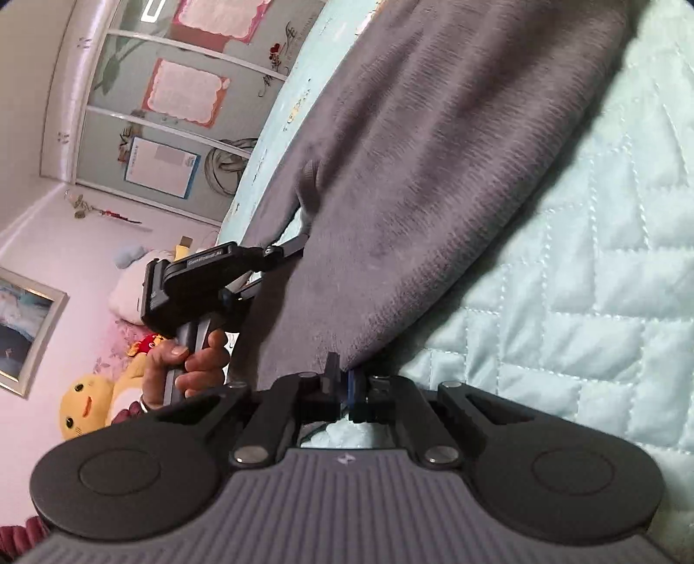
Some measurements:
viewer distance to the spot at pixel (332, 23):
2.2 feet
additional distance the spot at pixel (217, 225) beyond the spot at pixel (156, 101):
2.7 feet
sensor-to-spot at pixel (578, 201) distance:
0.3 feet
